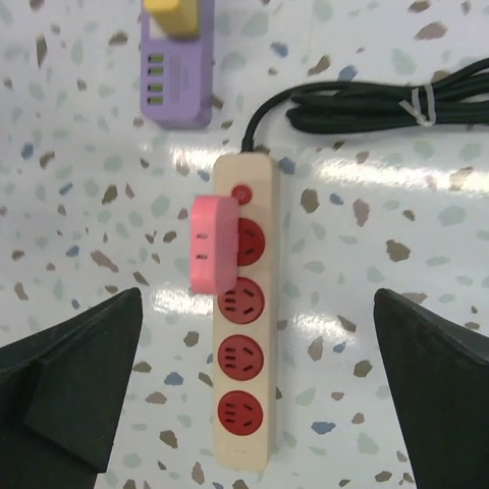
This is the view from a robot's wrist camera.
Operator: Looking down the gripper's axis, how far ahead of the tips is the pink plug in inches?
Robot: 3.1
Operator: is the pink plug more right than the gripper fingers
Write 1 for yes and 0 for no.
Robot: 0
